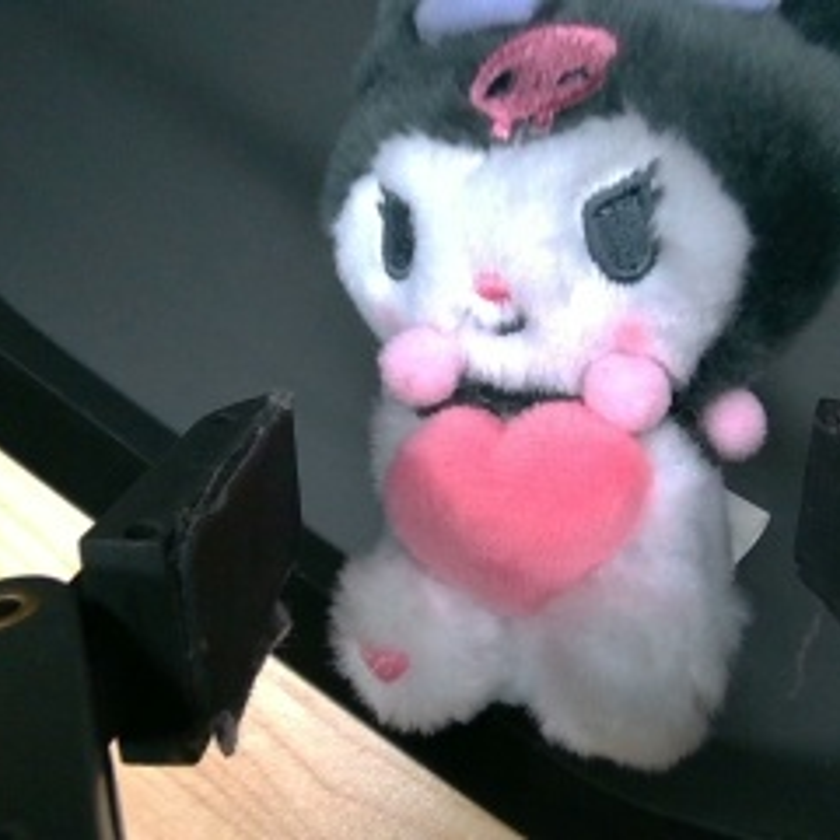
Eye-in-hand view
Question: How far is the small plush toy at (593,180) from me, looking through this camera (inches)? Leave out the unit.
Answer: 3.5

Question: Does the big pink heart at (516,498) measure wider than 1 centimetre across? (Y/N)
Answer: Y

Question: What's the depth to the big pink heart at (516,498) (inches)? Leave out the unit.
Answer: 3.4

